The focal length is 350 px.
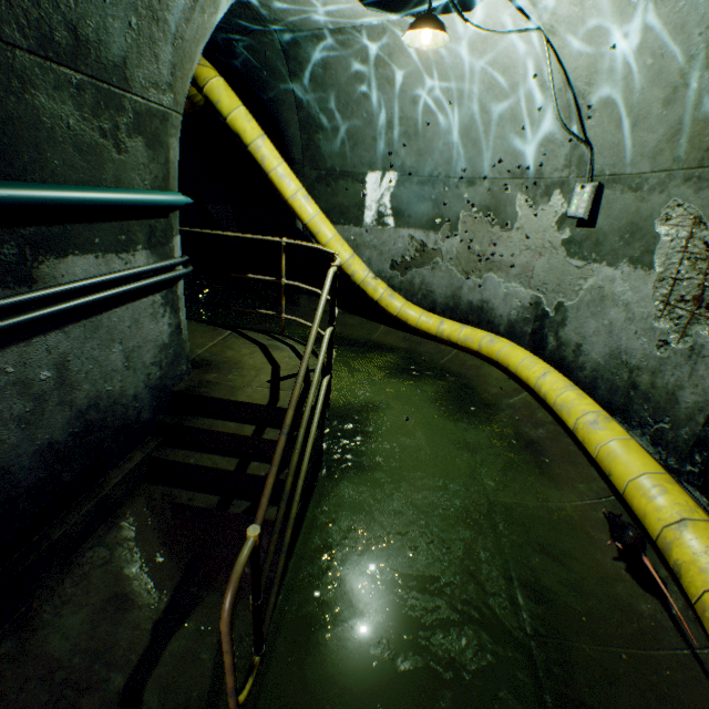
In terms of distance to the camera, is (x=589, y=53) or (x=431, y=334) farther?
(x=431, y=334)

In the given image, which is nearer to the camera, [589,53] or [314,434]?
[314,434]

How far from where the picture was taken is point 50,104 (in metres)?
1.80

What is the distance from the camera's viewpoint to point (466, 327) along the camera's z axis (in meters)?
6.32

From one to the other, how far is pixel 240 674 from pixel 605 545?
9.60 ft

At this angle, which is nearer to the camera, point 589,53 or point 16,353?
point 16,353

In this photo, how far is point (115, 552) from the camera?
7.86 feet

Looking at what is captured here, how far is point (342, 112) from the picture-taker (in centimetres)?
604

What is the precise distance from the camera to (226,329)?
4.84 metres

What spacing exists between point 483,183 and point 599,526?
501 centimetres

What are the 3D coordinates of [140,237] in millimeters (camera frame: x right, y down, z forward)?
(-1579, -861, 2611)

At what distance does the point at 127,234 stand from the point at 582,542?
4.36 meters

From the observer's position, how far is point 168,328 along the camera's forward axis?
312 centimetres

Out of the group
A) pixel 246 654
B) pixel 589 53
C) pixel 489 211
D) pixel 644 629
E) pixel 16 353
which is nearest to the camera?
pixel 16 353

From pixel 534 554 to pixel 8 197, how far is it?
4.11 metres

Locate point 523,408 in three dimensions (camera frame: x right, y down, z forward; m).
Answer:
(2.33, 0.74, 4.90)

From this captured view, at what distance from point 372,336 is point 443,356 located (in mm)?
1523

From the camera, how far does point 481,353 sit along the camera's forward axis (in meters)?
5.98

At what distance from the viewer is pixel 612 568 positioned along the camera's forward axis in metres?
2.80

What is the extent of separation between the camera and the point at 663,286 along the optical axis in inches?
137

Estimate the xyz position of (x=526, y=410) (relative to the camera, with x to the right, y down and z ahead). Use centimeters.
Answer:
(235, 76, 484)

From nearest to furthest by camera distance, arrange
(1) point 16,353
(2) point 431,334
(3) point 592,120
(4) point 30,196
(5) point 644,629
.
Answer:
(4) point 30,196 < (1) point 16,353 < (5) point 644,629 < (3) point 592,120 < (2) point 431,334

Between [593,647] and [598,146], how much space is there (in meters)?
4.82
